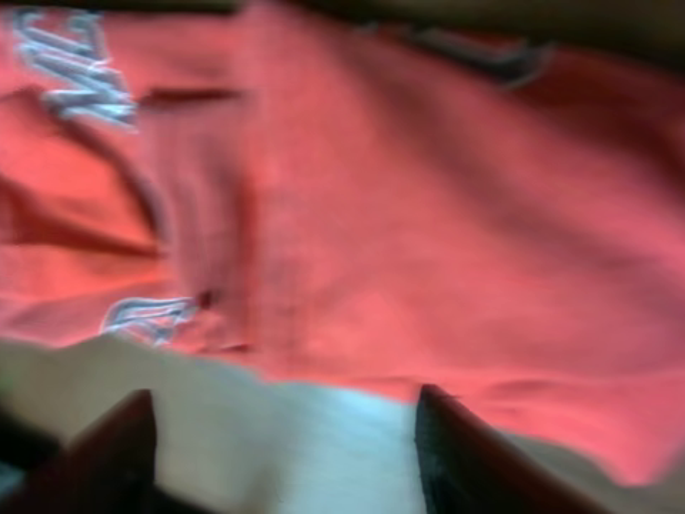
Q: does the gripper need to shift left to line up with the shirt near (430, 200)
A: No B: Yes
A: A
Q: By how much should the gripper move forward to bring its tips level with the shirt near (430, 200)?
A: 4 cm B: 2 cm C: 9 cm
A: C
Q: Find the gripper-frame vertical offset from the pointing axis to the shirt near (430, 200).
A: 2 cm up B: 2 cm down
A: A
